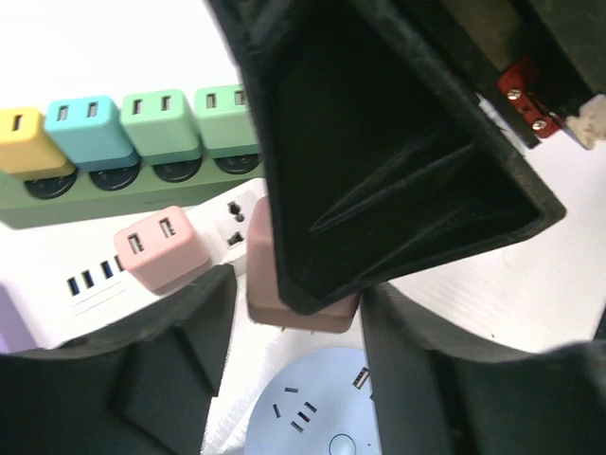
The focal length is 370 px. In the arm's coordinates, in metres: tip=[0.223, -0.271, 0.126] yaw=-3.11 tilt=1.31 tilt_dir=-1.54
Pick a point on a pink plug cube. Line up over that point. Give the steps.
Pink plug cube: pixel (161, 248)
Where the gripper would land: (295, 271)
Gap right in the image: about -0.071 m
Gap up in the image: about 0.023 m
Image right, in the arm's axes = (cos(yaw), sin(yaw)) = (cos(-3.11), sin(-3.11)) = (-1.000, -0.032)
Image up, in the arm's axes = (-sin(yaw), cos(yaw)) = (0.032, -1.000)
Move = gap right * image right + gap up * image up = -0.071 * (-1.000, -0.032) + 0.023 * (0.032, -1.000) = (0.072, -0.021) m
Goal = tip + move = (0.223, -0.271) + (0.072, -0.021) = (0.295, -0.292) m
Distance to move = sqrt(0.072^2 + (-0.021)^2) = 0.075 m
Lined up before the move (within 0.02 m)? 0.075 >= 0.02, so no
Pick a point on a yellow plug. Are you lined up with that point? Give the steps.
Yellow plug: pixel (30, 156)
Where the gripper would land: (295, 271)
Gap right in the image: about -0.170 m
Gap up in the image: about 0.089 m
Image right, in the arm's axes = (cos(yaw), sin(yaw)) = (cos(-3.11), sin(-3.11)) = (-1.000, -0.032)
Image up, in the arm's axes = (-sin(yaw), cos(yaw)) = (0.032, -1.000)
Move = gap right * image right + gap up * image up = -0.170 * (-1.000, -0.032) + 0.089 * (0.032, -1.000) = (0.173, -0.084) m
Goal = tip + move = (0.223, -0.271) + (0.173, -0.084) = (0.396, -0.355) m
Distance to move = sqrt(0.173^2 + (-0.084)^2) = 0.192 m
Lined up (within 0.02 m)? 0.192 >= 0.02, so no
